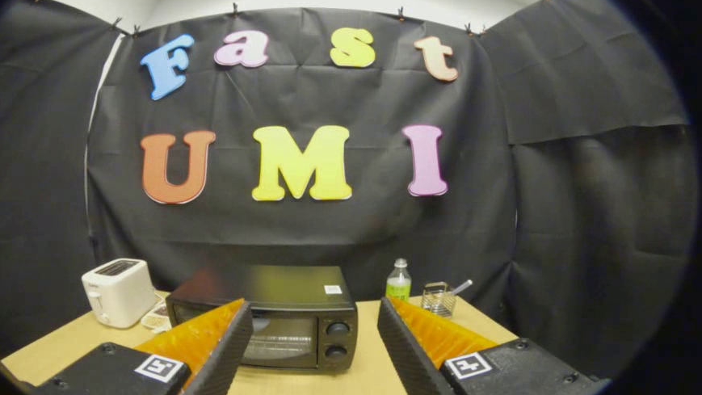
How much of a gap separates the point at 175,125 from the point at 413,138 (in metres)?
0.94

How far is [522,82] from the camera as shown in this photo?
935 mm

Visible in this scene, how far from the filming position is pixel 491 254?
987 millimetres

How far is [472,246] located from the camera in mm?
989

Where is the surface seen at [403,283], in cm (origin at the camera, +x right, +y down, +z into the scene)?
(13.0, 23.2, 59.4)

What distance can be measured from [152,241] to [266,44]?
105.7 centimetres

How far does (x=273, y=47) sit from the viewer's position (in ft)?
3.10

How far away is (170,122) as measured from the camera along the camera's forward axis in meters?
0.84

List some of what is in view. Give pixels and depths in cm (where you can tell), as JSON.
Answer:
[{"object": "green label", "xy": [398, 281], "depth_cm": 59.6}, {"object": "clear glass", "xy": [437, 298]}, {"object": "little pop-up toaster", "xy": [118, 291], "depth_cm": 40.3}]

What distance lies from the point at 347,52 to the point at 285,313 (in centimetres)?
115.1

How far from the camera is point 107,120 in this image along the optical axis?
720 millimetres

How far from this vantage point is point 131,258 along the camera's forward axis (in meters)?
0.76

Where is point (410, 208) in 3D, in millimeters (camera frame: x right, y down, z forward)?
(224, 47, 969)

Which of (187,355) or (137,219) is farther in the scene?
(137,219)

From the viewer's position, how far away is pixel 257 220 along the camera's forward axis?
87.6 cm

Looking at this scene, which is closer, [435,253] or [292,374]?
[292,374]

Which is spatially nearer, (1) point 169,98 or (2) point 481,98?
(1) point 169,98

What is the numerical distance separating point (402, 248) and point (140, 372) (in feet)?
3.17
